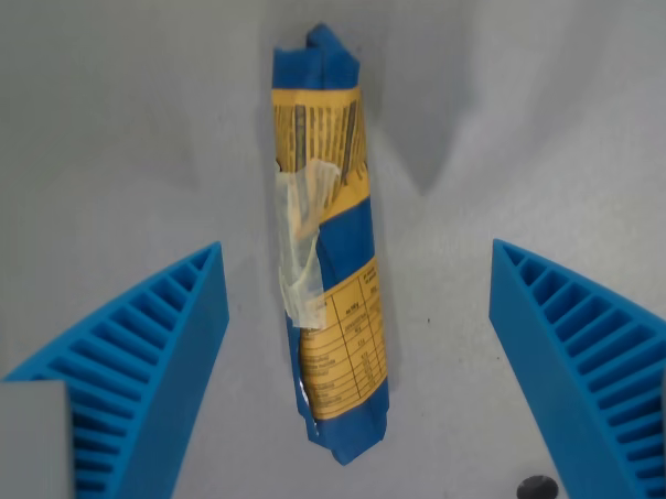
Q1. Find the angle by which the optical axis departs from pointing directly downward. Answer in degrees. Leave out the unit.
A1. 22

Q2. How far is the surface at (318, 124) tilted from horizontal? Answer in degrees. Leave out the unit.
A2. 6

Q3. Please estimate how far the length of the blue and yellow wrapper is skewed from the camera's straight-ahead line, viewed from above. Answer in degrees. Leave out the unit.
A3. 10

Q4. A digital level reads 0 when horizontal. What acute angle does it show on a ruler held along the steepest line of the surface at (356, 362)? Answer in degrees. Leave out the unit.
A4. 43

